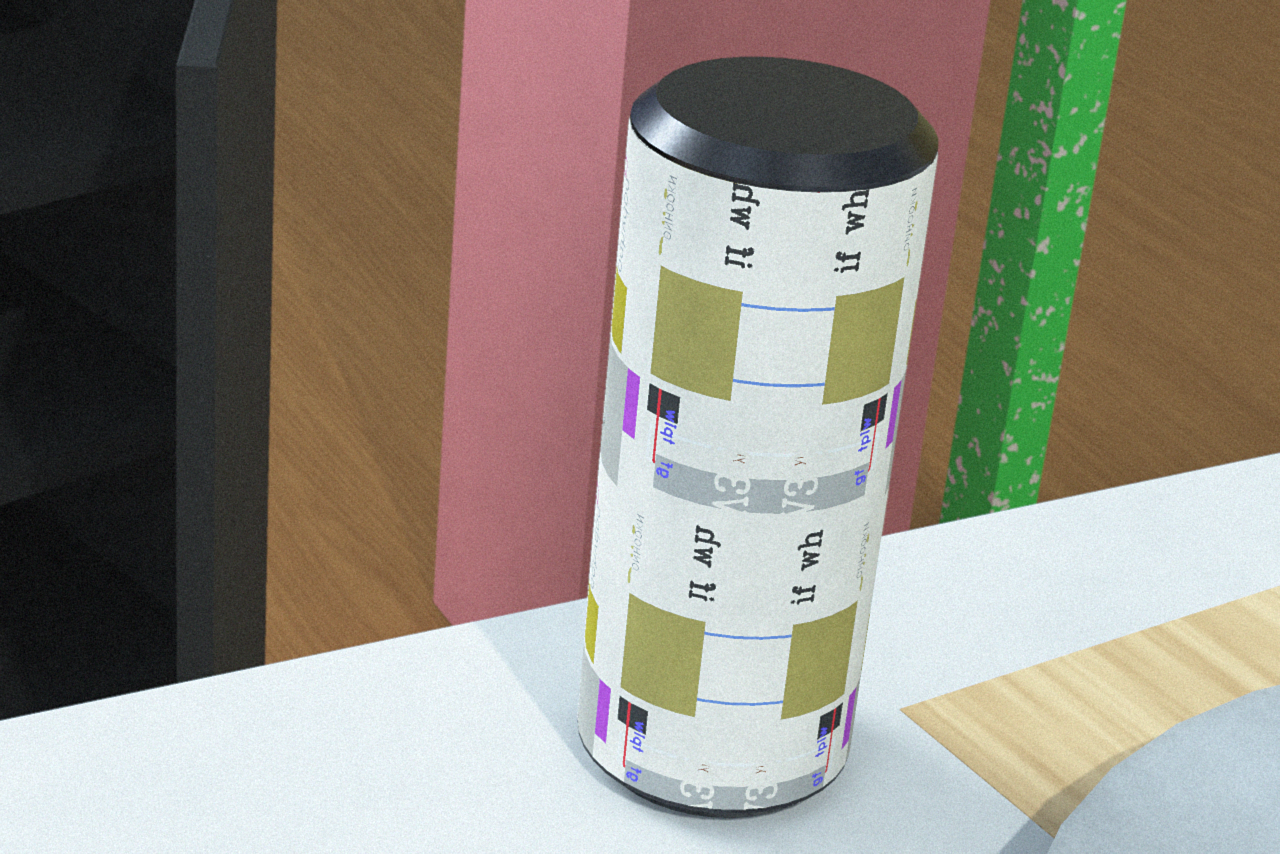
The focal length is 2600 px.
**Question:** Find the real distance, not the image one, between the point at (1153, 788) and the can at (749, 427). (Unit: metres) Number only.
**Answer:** 0.105

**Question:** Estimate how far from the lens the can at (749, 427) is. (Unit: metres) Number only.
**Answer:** 0.443

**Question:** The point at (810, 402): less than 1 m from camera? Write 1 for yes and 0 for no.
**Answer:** 1

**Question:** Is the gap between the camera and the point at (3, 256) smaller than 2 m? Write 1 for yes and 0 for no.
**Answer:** 1

